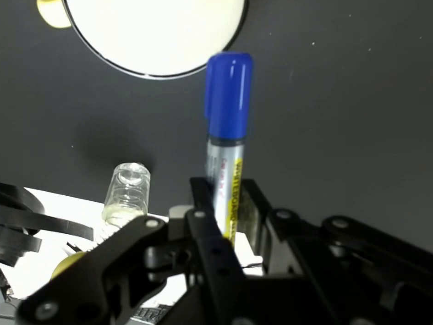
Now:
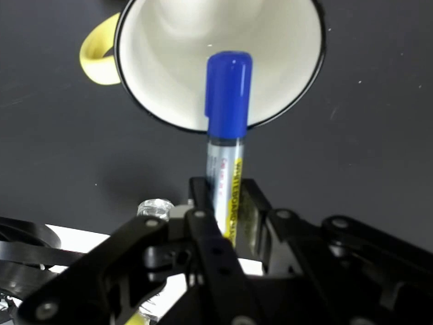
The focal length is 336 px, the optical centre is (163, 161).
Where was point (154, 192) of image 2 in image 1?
[130, 156]
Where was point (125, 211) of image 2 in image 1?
[100, 172]
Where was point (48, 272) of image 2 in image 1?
[32, 238]
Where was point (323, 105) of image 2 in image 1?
[281, 67]
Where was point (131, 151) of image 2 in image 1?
[103, 112]
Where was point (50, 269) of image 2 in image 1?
[34, 235]
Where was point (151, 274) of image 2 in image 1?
on the gripper
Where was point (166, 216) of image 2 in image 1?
[140, 180]
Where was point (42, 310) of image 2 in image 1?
on the gripper
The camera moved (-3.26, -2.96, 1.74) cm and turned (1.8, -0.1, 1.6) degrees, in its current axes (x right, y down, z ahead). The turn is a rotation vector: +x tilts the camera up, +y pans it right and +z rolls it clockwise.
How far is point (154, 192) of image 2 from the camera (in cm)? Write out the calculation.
In image 1: (130, 156)
Lens distortion: small
Without the rotation = (130, 156) rotated by (-1.8, 0.1, -1.6) degrees = (131, 167)
Parallax in y = 167 - 192 = -25 px
Pixels from centre = 167 - 161 = 6 px
Depth = (focal length * move down - pixels from centre * move ahead) / parallax = (336 * (-2.96) - 6 * 1.74) / (-25) = (-994.56 - 10.44) / (-25) = -1005 / (-25) = 40.2 cm
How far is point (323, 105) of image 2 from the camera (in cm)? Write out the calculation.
In image 1: (281, 67)
Lens distortion: small
Without the rotation = (281, 67) rotated by (-1.8, 0.1, -1.6) degrees = (278, 75)
Parallax in x = 278 - 323 = -45 px
Pixels from centre = 278 - 163 = 115 px
Depth = (focal length * move right - pixels from centre * move ahead) / parallax = (336 * (-3.26) - 115 * 1.74) / (-45) = (-1095.36 - 200.1) / (-45) = -1295.46 / (-45) = 28.8 cm
